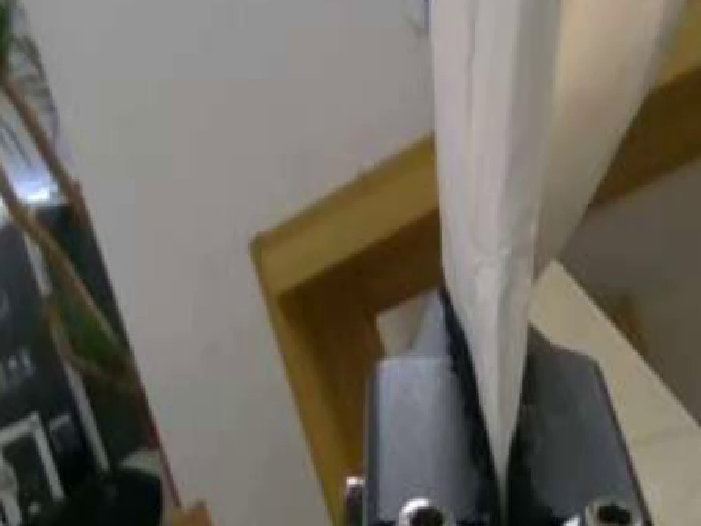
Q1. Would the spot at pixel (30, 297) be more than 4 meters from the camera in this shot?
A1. no

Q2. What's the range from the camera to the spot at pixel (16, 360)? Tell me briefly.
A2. It's about 2.84 meters away.

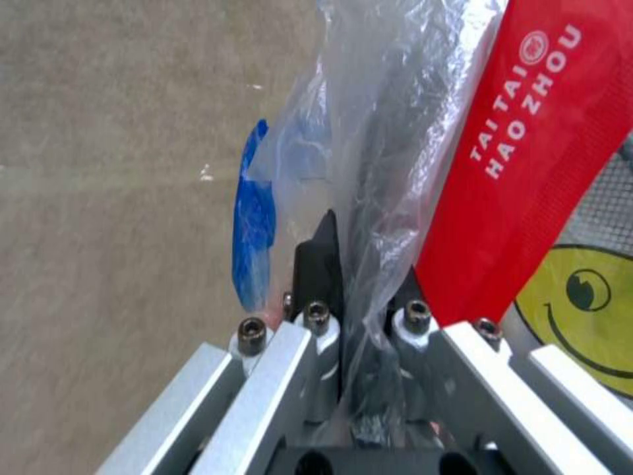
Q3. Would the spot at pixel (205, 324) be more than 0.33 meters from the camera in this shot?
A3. yes

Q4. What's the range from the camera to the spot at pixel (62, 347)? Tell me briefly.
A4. It's about 0.42 meters away.

